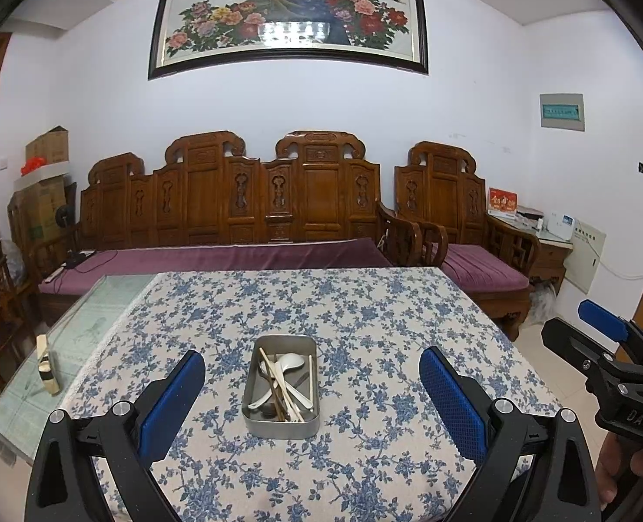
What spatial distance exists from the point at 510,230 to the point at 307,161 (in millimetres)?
1314

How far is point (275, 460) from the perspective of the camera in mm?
316

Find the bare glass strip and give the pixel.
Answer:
(95, 315)

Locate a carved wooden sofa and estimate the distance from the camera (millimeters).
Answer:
(235, 223), 1502 millimeters

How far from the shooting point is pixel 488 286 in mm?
1094

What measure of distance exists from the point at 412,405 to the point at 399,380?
68mm

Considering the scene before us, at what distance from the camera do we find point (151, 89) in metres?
1.22

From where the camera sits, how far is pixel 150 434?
0.06 metres

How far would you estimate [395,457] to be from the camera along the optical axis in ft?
1.06

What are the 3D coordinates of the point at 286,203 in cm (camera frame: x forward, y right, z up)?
(151.8, -19.8, 33.7)

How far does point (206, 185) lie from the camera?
1455 millimetres

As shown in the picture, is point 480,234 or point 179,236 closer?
point 179,236

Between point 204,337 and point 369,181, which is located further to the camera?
point 369,181

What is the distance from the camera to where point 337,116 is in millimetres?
1439

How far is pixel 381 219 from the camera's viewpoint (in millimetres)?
1500

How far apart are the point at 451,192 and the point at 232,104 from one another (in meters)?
1.49

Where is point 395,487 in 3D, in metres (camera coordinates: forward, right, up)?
(0.271, 0.112, -0.325)

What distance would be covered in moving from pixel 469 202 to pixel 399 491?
1776 mm

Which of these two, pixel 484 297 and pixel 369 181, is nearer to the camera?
pixel 484 297

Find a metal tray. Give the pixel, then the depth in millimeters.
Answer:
(252, 408), 386 millimeters

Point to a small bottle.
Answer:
(48, 369)
